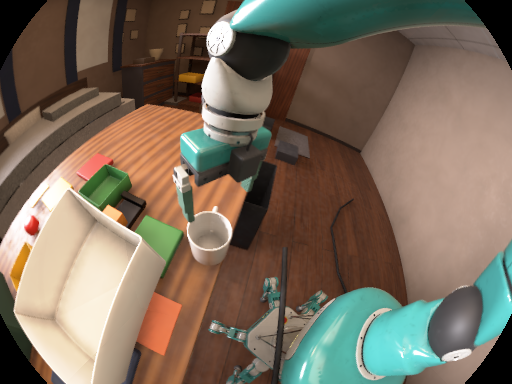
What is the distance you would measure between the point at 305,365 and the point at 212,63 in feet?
1.374

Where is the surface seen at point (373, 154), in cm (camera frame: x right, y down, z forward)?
(218.6, -69.8, 260.4)

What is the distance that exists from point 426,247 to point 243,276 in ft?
6.162

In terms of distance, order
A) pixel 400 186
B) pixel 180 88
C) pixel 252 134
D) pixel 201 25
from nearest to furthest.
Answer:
pixel 252 134, pixel 400 186, pixel 201 25, pixel 180 88

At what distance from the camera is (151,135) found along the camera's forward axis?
649 millimetres

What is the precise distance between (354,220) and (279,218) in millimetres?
913

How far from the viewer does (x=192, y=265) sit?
1.155 feet

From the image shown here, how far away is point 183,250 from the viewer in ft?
1.216

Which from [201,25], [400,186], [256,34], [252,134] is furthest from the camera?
[201,25]

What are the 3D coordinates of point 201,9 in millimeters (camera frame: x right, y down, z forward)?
(-973, -3258, 1665)

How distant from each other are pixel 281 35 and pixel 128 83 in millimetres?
3096

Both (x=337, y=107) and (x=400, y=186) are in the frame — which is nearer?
(x=400, y=186)

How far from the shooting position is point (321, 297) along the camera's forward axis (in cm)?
78.9

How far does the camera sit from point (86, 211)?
240mm

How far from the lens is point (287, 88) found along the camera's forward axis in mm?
2606

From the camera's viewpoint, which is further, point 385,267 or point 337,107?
point 337,107

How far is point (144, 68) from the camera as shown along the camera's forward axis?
5.421 feet

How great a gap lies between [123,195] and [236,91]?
1.467ft

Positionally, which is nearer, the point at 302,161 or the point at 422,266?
the point at 422,266

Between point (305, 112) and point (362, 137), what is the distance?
128.7 cm

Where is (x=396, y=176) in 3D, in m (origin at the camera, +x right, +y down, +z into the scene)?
(2.045, -0.226, 1.890)

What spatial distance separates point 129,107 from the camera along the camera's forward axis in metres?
1.465

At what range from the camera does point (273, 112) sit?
2.983 m
